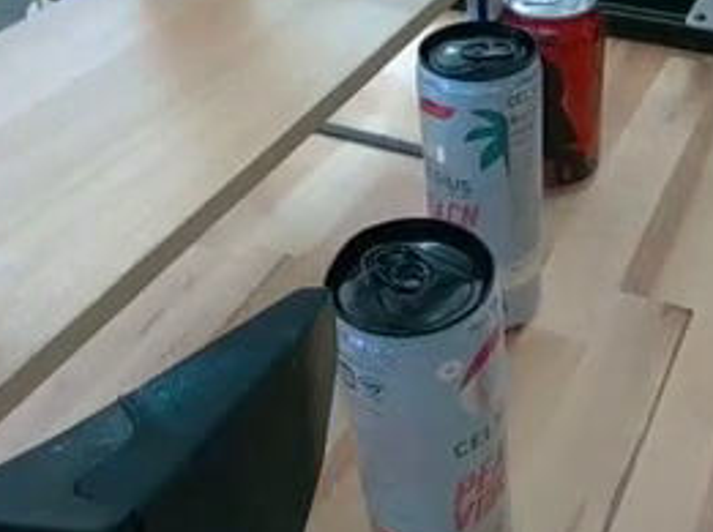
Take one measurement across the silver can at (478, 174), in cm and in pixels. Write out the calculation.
Real size ~ 5.4 cm
Endpoints: (427, 176), (541, 172)
Size in the image = sqrt((541 - 427)**2 + (176 - 172)**2) = 114 px
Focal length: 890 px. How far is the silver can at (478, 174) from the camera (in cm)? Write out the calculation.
Depth = focal length * real size / size in the image = 890 * 5.4 / 114 = 42.2 cm
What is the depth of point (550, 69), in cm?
50.5
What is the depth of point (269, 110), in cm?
38.3
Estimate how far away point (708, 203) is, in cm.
54.8
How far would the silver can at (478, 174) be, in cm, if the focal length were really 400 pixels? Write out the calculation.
Depth = focal length * real size / size in the image = 400 * 5.4 / 114 = 18.9 cm
